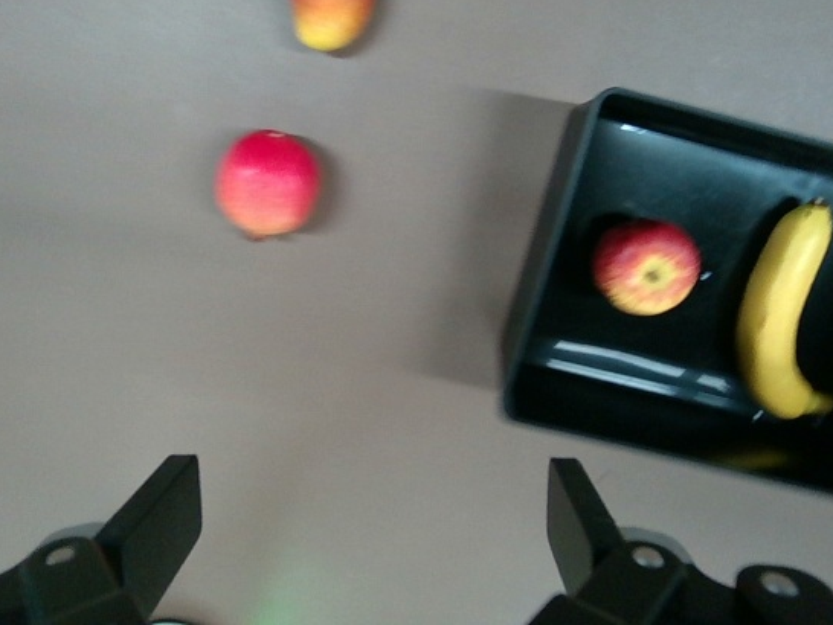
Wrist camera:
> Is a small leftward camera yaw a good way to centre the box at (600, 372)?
No.
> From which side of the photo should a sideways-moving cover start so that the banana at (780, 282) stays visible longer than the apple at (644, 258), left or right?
Left.
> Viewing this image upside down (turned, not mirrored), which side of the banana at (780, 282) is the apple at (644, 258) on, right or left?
Right.
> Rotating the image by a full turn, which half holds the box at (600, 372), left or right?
Right.
